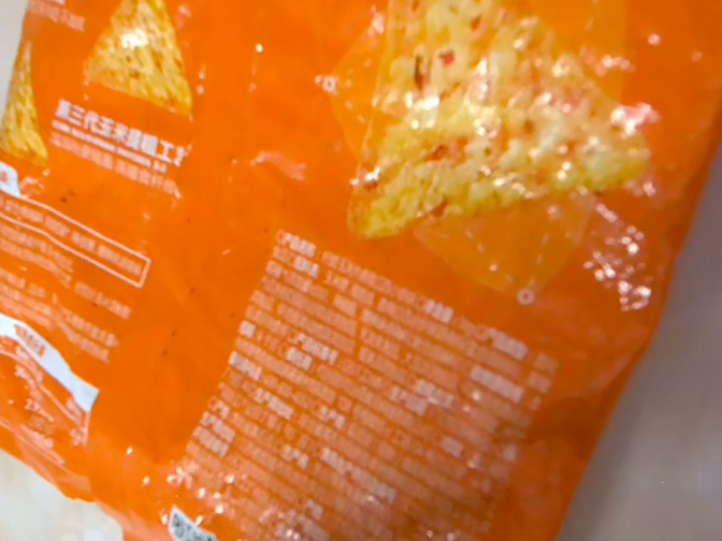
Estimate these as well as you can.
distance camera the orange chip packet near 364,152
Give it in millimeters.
103 millimeters
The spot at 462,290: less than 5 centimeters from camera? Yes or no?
no
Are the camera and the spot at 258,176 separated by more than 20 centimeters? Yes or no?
no
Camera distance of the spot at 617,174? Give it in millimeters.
87 millimeters
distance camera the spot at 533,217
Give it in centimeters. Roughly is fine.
9 centimeters
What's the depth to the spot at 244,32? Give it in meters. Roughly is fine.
0.11 meters
